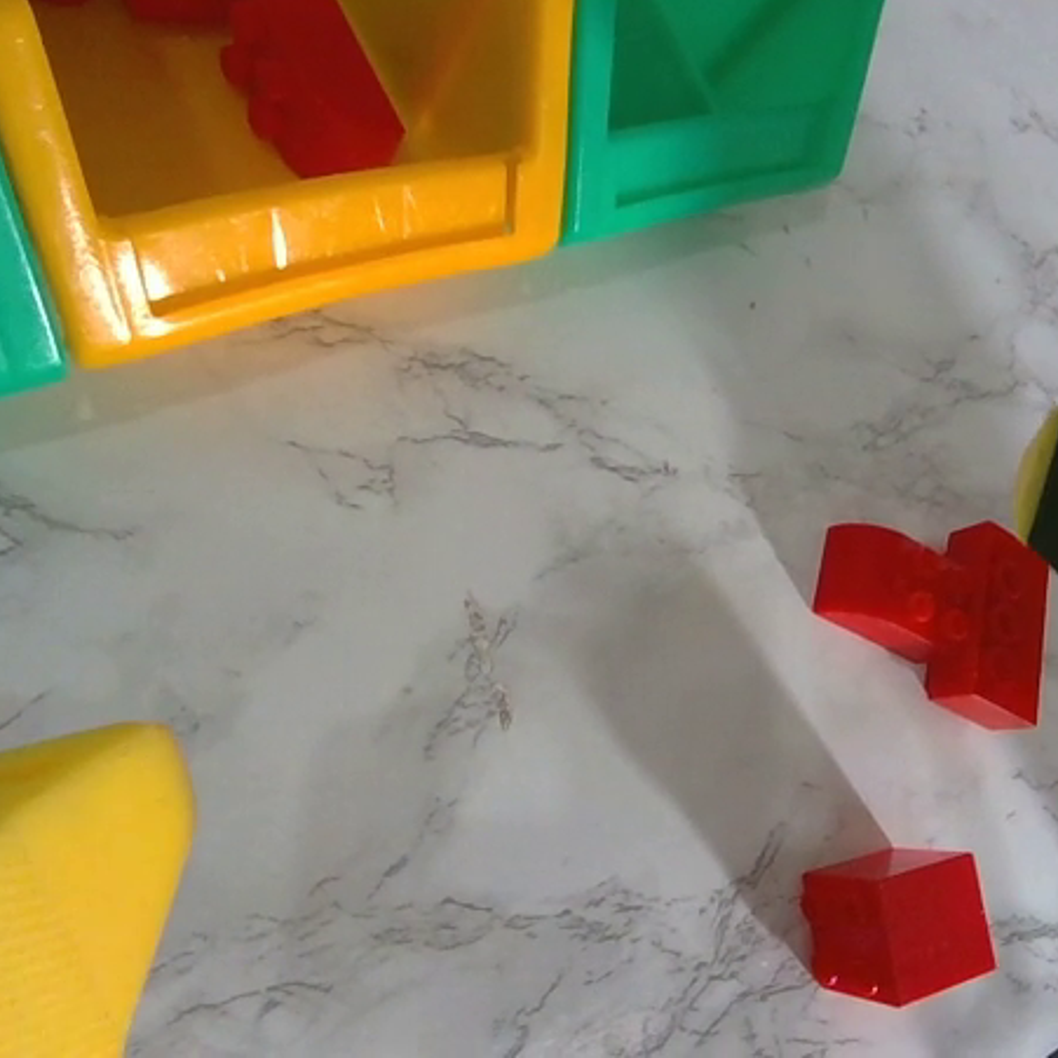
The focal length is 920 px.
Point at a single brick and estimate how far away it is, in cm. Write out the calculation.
Location: (897, 923)
Edges: (810, 944), (984, 907)
Size in the image = sqrt((984 - 810)^2 + (944 - 907)^2) = 178 px
Real size: about 4.9 cm
Distance from the camera = focal length * real size / size in the image = 920 * 4.9 / 178 = 25.3 cm
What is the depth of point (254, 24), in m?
0.220
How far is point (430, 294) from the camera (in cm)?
25.8
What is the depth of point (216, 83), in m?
0.239
